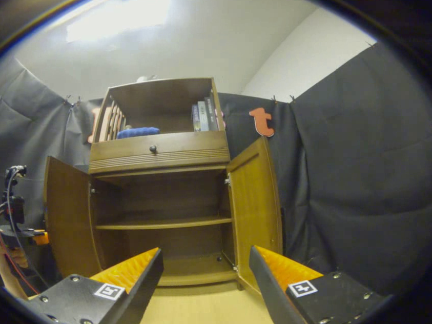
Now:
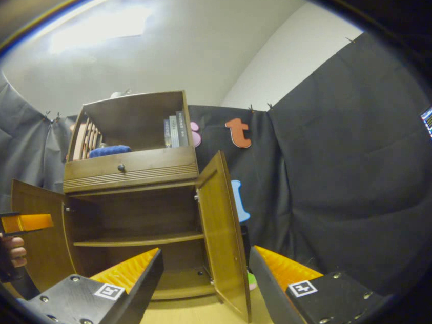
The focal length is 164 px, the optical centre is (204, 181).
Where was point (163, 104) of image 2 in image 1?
[191, 89]
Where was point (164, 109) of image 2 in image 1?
[193, 95]
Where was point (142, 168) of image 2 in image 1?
[173, 150]
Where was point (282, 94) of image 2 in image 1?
[304, 88]
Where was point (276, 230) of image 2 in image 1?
[294, 221]
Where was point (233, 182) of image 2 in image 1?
hidden
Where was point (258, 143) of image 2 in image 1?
[280, 133]
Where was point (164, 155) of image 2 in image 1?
[195, 138]
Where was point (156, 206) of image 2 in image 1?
[180, 190]
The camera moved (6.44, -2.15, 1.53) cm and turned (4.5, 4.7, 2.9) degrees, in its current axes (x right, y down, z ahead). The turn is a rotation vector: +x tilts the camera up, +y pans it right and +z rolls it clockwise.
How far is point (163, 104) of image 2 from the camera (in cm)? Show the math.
Same point in image 1: (191, 89)
Lens distortion: too large to triangulate
Depth by eye ~ 82.5 cm
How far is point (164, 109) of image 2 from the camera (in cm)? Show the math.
Same point in image 1: (193, 95)
Lens distortion: too large to triangulate
Depth by eye ~ 87.2 cm
